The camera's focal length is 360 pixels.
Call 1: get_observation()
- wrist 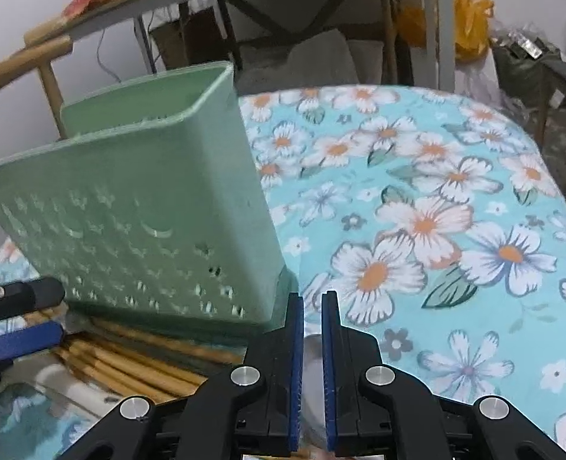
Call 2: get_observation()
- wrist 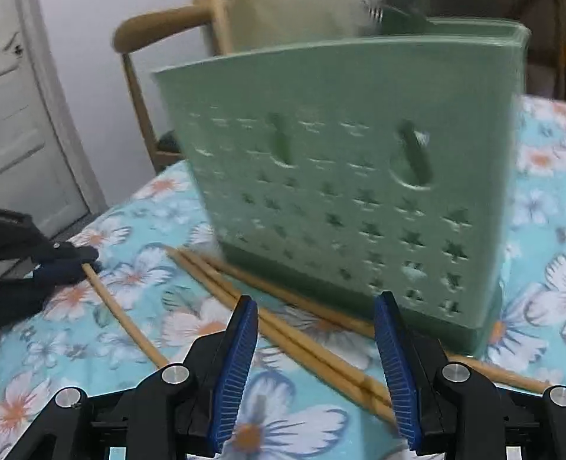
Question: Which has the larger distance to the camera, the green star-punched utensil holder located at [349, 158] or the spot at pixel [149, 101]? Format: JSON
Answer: {"answer": "spot at pixel [149, 101]"}

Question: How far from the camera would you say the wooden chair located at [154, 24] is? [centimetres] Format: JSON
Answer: {"answer_cm": 51.8}

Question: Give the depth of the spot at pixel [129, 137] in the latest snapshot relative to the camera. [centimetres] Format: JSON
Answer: {"answer_cm": 144.2}

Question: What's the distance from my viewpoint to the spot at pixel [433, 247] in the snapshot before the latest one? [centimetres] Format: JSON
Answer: {"answer_cm": 21.5}

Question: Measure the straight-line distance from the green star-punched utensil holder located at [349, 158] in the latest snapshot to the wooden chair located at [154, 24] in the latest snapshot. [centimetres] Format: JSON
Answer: {"answer_cm": 56.6}

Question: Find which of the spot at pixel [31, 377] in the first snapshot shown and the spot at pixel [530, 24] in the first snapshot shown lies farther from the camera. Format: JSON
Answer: {"answer": "spot at pixel [530, 24] in the first snapshot shown"}

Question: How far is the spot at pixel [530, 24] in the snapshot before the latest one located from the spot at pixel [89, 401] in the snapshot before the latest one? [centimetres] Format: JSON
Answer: {"answer_cm": 194.4}

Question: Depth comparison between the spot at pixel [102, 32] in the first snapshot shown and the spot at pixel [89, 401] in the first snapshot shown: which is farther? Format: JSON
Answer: {"answer": "spot at pixel [102, 32] in the first snapshot shown"}

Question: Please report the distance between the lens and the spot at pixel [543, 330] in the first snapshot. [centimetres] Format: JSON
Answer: {"answer_cm": 15.1}

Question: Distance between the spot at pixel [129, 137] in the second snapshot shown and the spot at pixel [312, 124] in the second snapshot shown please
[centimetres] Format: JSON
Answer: {"answer_cm": 152.5}

